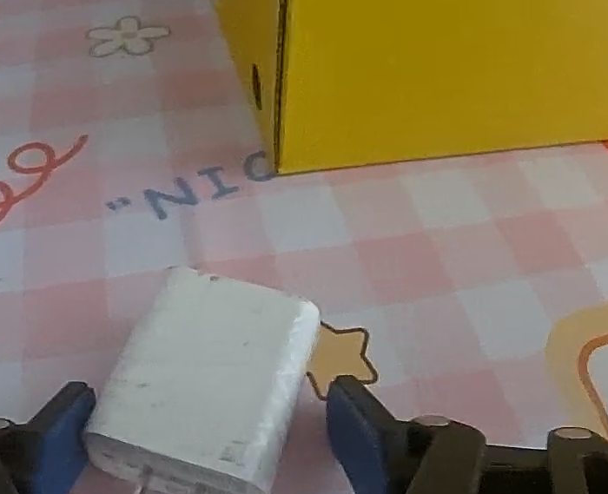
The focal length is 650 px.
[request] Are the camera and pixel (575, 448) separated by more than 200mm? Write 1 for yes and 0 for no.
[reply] 0
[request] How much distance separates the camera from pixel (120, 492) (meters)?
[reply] It's 0.15m away.
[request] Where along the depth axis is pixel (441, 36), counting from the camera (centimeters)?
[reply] 20cm, roughly.
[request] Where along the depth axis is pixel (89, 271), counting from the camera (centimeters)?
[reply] Somewhere near 19cm.
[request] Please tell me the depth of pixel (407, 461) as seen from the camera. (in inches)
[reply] Close to 4in.
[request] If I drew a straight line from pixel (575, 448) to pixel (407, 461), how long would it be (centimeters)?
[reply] My estimate is 3cm.
